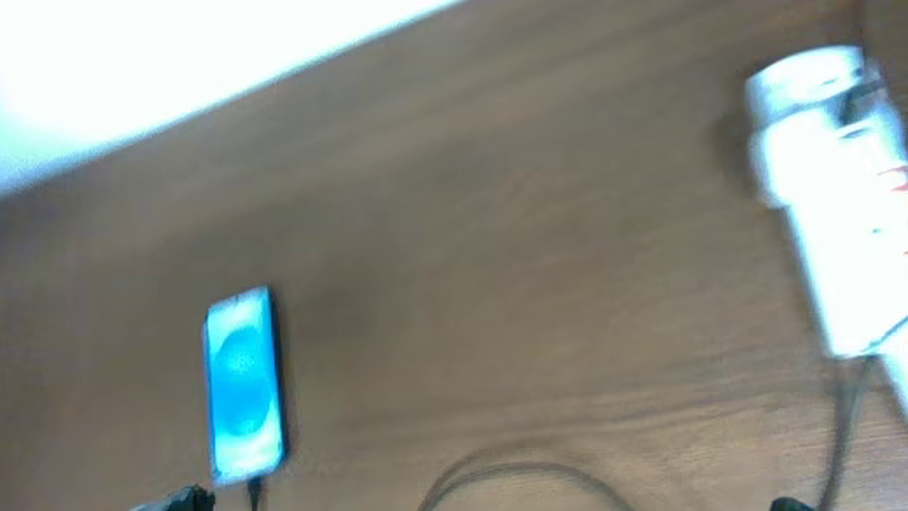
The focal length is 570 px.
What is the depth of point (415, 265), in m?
0.480
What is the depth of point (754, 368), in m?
0.377
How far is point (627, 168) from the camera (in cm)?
44.0
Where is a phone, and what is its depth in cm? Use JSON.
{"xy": [240, 340], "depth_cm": 50.7}
